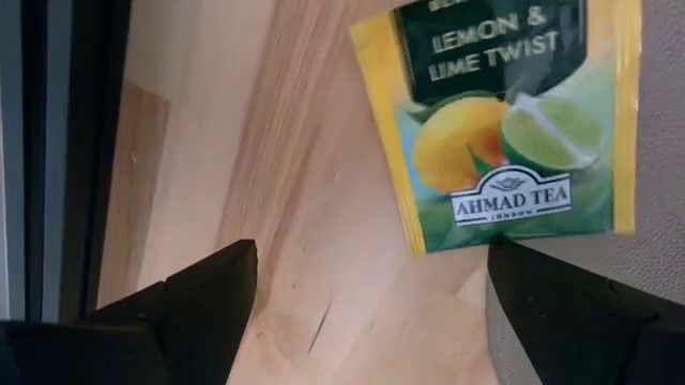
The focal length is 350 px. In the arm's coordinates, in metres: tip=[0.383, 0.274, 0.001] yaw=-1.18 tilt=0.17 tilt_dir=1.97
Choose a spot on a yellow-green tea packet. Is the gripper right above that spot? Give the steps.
Yellow-green tea packet: at (514, 140)
Where the gripper would land: (379, 243)
Gap right in the image ≈ 0.035 m
Gap up in the image ≈ 0.038 m
Image right, in the arm's axes = (cos(yaw), sin(yaw)) = (cos(-1.18), sin(-1.18)) = (0.381, -0.925)
Image up, in the arm's axes = (-sin(yaw), cos(yaw)) = (0.925, 0.381)
Move = gap right * image right + gap up * image up = 0.035 * (0.381, -0.925) + 0.038 * (0.925, 0.381) = (0.048, -0.018) m
Goal = tip + move = (0.383, 0.274) + (0.048, -0.018) = (0.431, 0.256) m
Distance to move = sqrt(0.048^2 + (-0.018)^2) = 0.051 m
Lined up (within 0.02 m)? 0.051 >= 0.02, so no
